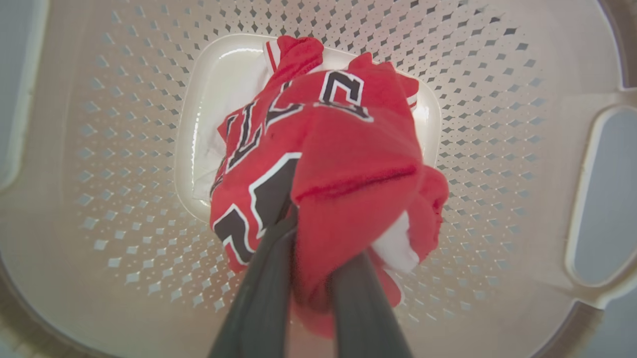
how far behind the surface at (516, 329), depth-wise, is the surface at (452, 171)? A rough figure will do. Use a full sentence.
The depth gap between the surface at (516, 329) and the farther surface at (452, 171) is 4 inches.

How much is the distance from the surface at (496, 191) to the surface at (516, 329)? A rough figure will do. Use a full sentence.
The distance of the surface at (496, 191) from the surface at (516, 329) is about 4 inches.

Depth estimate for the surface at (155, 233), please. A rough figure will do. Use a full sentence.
The distance from the camera to the surface at (155, 233) is 7 inches.

